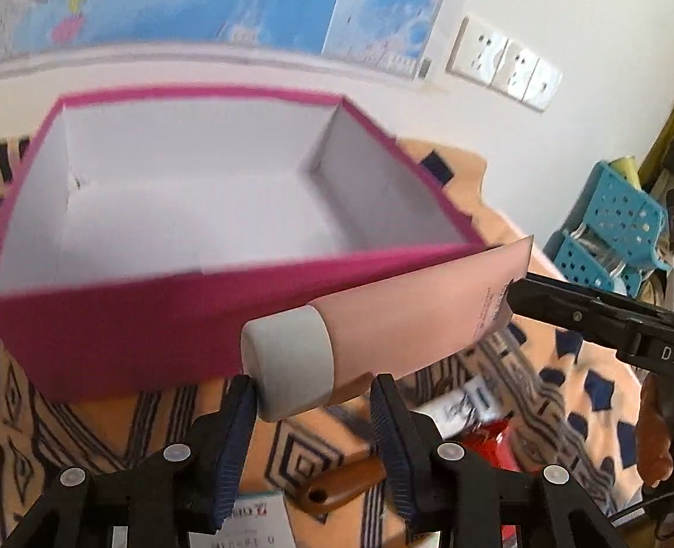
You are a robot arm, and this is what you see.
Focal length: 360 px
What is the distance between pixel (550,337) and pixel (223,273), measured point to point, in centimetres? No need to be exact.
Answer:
36 centimetres.
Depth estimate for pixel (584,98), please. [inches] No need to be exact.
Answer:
21 inches.
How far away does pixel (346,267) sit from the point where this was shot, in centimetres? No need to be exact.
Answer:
18 centimetres.
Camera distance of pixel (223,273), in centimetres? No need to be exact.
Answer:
15 centimetres.
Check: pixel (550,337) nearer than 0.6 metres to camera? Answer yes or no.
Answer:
Yes.
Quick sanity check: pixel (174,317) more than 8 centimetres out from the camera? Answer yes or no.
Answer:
Yes.
